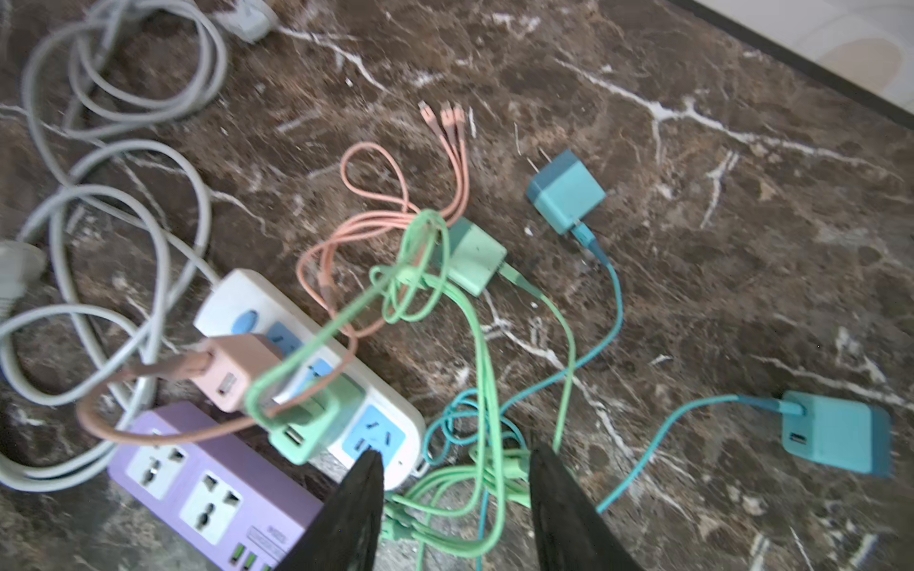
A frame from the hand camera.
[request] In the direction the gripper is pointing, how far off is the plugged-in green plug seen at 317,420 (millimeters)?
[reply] It's 65 mm.
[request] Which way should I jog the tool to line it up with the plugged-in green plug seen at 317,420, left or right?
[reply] My answer: left.
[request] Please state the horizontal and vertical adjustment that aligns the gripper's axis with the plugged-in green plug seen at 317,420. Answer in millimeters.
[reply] It's 75 mm left and 56 mm down.
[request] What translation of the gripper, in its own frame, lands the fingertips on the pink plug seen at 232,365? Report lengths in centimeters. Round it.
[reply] It's 13 cm left, 4 cm down and 8 cm forward in the gripper's frame.
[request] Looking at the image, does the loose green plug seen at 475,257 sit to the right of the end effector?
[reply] yes
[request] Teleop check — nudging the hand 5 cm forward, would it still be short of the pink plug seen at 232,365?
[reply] yes
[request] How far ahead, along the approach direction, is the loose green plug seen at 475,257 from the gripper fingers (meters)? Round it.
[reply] Approximately 0.16 m.
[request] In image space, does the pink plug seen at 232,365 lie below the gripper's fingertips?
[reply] No.
